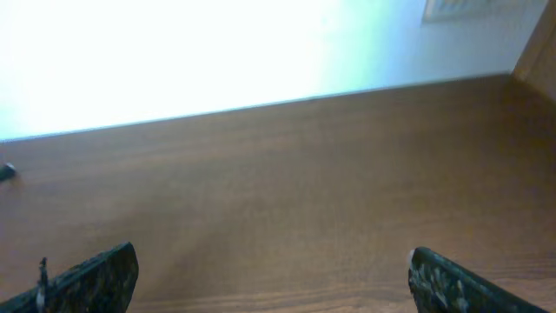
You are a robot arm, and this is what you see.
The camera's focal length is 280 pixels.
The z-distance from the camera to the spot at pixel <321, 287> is 13 in.
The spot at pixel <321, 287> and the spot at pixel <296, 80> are 16 in apart.
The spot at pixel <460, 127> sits 20 in from the camera.
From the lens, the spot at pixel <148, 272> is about 14 in away.
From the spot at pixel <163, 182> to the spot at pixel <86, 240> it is 5 in.
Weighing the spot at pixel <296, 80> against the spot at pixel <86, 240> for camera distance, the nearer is the spot at pixel <86, 240>.
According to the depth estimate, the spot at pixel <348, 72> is 23 in from the camera.
